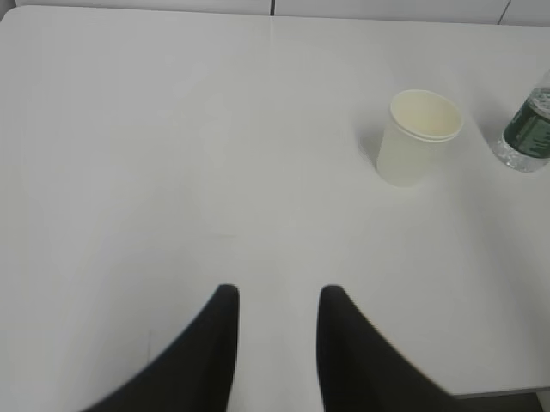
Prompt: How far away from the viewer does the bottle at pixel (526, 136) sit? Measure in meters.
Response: 0.480

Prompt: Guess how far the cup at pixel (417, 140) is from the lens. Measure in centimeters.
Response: 41.8

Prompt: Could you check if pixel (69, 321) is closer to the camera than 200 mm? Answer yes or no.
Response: no

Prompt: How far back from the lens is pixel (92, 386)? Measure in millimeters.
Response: 311

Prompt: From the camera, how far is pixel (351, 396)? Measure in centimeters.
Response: 8.1

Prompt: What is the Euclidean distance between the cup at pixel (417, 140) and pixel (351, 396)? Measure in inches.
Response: 14.6

